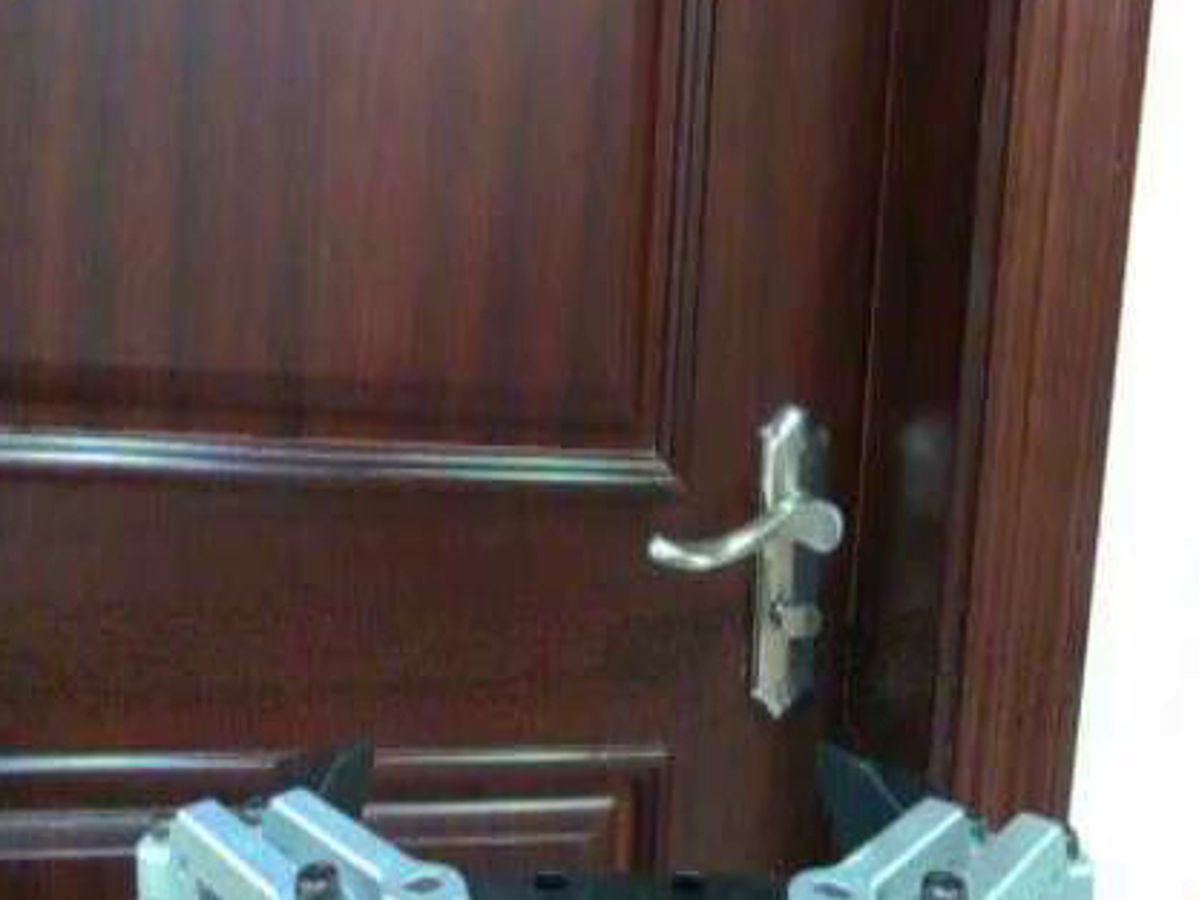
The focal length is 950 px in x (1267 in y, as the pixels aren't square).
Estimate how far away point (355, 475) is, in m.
0.537
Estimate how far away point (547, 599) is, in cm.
56.6
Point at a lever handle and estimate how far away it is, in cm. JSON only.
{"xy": [809, 524], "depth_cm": 54.7}
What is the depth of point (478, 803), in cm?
57.5
